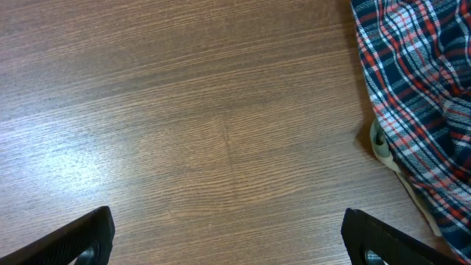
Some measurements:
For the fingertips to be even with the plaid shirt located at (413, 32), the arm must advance 19.5 cm.
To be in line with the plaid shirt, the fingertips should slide 18.5 cm to the right.
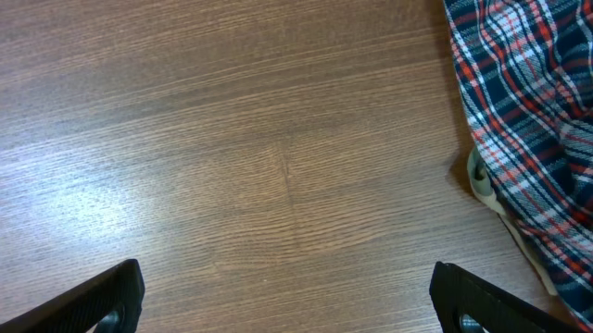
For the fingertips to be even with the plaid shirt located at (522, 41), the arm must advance 19.4 cm.
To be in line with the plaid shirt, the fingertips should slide 18.6 cm to the right.
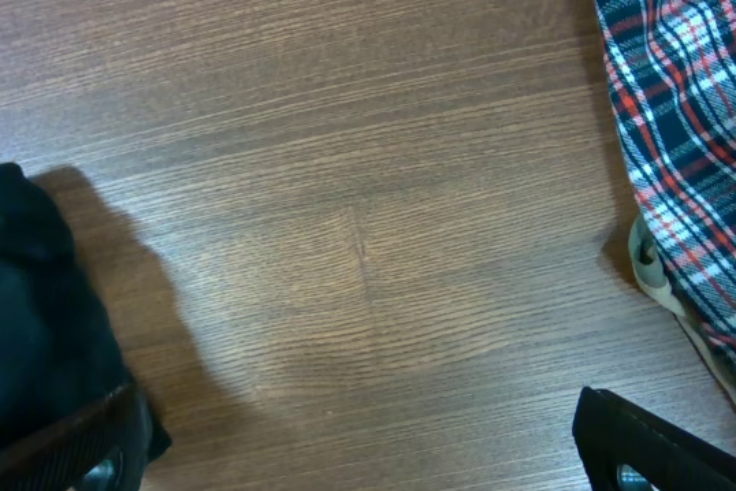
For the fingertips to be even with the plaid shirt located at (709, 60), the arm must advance 19.4 cm.
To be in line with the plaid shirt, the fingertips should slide 18.6 cm to the right.
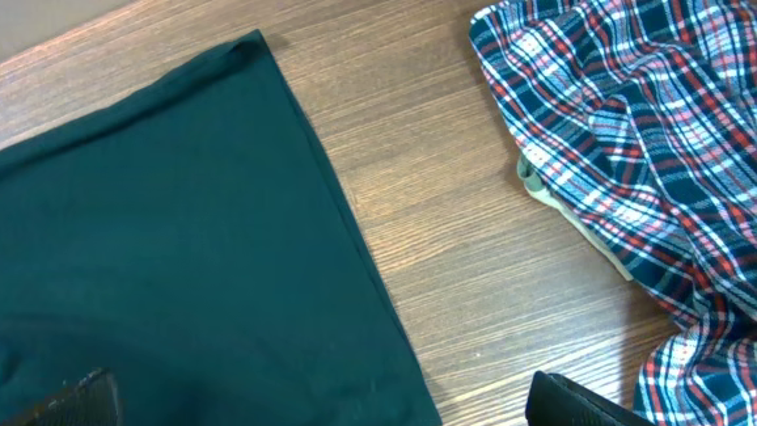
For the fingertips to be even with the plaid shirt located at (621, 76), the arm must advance 31.6 cm.
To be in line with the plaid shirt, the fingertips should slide 24.5 cm to the right.
